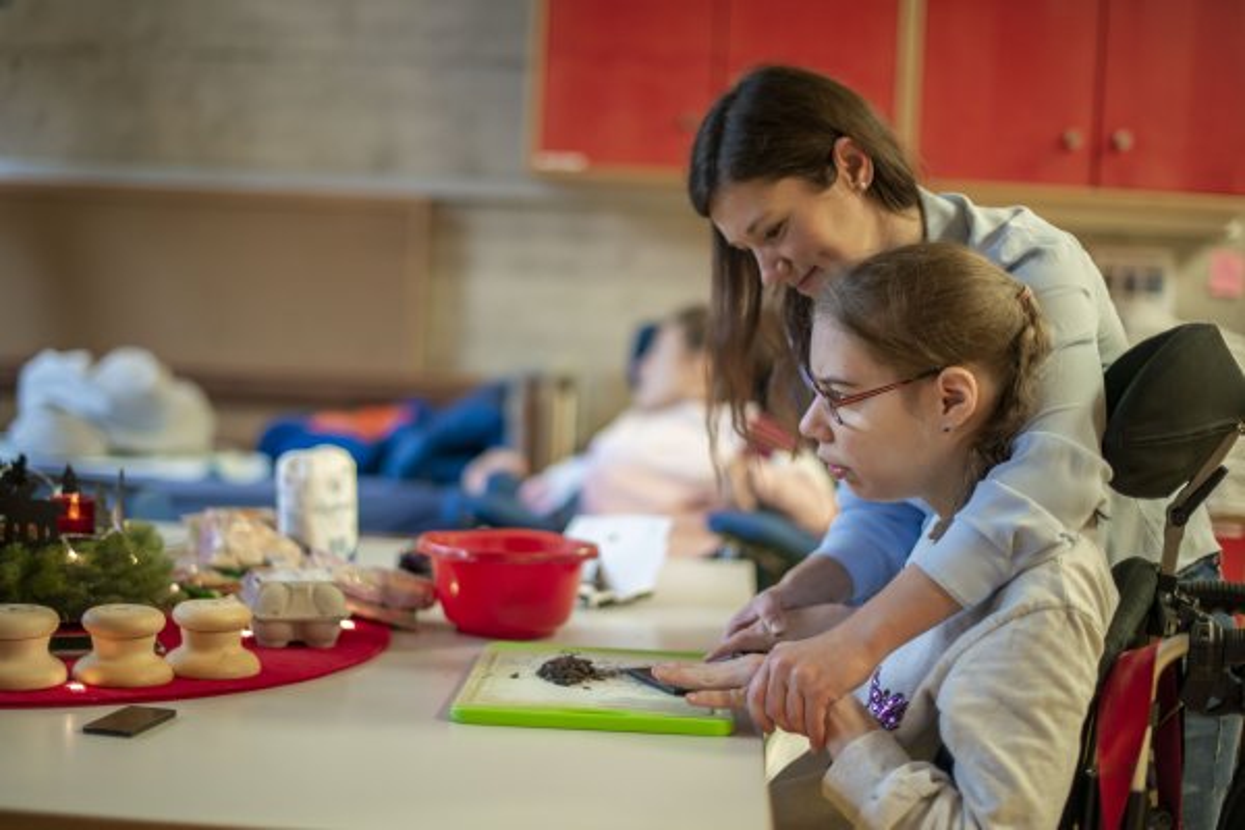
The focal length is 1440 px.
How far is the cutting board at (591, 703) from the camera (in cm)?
118.8
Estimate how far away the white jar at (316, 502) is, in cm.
169.1
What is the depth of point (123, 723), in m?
1.071
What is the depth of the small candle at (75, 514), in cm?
136.9
